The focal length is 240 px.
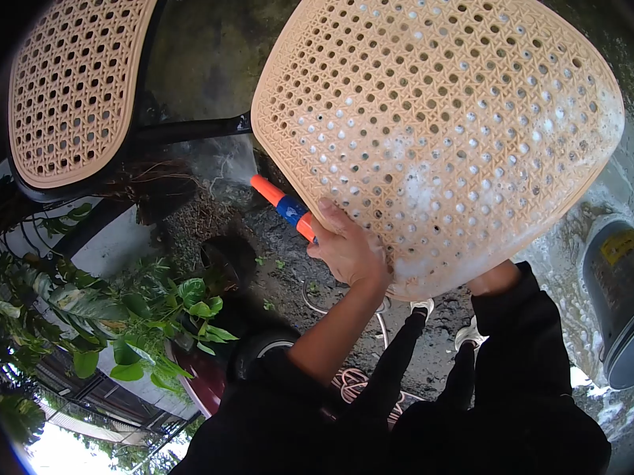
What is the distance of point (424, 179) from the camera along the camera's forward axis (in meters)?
0.22

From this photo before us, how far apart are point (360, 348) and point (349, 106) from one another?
4.243 ft

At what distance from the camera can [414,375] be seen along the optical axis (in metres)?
1.10

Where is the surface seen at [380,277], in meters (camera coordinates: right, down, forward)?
(0.065, 0.041, 0.242)

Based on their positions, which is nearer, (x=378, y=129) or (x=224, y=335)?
(x=378, y=129)

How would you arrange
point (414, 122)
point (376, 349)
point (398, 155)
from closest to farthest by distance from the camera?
point (414, 122), point (398, 155), point (376, 349)

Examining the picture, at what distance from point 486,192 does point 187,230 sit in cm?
203.3

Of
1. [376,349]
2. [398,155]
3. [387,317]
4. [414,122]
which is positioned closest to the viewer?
[414,122]

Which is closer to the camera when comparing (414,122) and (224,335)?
(414,122)

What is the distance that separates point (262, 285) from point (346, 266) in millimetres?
1292

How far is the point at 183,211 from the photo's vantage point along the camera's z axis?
1.67 meters

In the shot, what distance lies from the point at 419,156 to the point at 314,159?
4.84 inches

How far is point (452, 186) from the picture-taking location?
0.21 meters

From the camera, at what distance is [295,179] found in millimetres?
301

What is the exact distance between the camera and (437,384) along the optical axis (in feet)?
3.35

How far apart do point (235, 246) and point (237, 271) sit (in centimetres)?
13.0

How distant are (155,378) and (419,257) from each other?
129.8 cm

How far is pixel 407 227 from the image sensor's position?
0.804 ft

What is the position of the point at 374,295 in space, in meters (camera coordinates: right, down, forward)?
(0.059, 0.060, 0.242)

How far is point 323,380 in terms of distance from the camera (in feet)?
0.69

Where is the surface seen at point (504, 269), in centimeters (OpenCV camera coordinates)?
(22.9, 3.7, 23.2)

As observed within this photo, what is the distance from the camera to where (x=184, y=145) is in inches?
38.98
